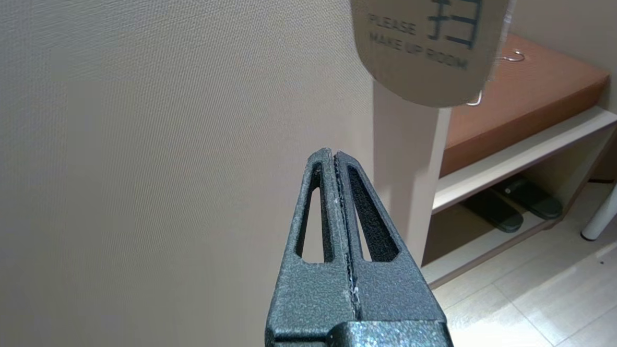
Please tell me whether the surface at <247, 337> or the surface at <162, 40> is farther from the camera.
The surface at <247, 337>
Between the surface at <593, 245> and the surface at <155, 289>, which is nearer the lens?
The surface at <155, 289>
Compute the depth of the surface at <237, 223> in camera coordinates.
0.302 meters
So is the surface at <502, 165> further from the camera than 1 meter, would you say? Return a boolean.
False
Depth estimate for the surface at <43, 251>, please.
0.228 meters
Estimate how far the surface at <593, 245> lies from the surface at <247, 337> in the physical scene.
1.096 meters
